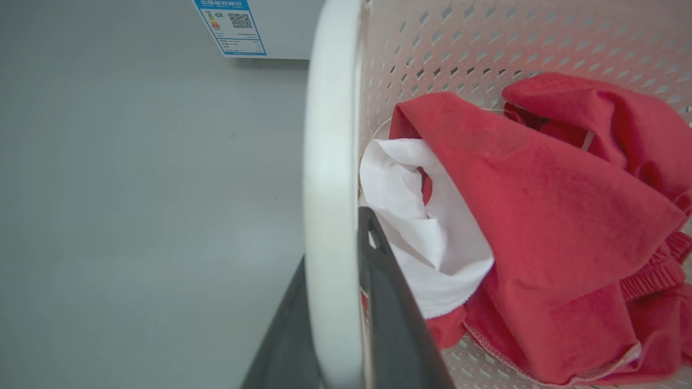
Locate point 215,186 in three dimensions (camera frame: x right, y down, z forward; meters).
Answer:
(-0.205, -0.031, 0.403)

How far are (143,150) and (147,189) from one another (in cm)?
6.5

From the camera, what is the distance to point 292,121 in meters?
0.431

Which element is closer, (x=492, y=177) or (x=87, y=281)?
(x=492, y=177)

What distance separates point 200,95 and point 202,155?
0.087 meters

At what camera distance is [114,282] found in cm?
37.0

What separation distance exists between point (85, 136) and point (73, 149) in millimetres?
28

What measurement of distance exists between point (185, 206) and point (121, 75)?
0.256 metres

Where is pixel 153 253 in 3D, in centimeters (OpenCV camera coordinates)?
(-29.4, 7.1, 38.5)

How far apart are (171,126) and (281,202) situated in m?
0.209

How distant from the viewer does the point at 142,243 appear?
1.266 feet

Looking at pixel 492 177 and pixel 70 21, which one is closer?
pixel 492 177

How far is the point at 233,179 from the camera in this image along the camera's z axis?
0.404 m

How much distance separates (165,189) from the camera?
0.402 meters

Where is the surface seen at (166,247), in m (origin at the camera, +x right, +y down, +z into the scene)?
(-0.276, 0.063, 0.389)

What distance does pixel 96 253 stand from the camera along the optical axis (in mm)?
373

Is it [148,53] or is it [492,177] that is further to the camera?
[148,53]

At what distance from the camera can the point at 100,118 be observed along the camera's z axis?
404mm

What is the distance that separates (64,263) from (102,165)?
0.158 m

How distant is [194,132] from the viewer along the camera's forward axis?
0.389 metres

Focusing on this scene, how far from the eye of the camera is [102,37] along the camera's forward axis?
42.4 centimetres
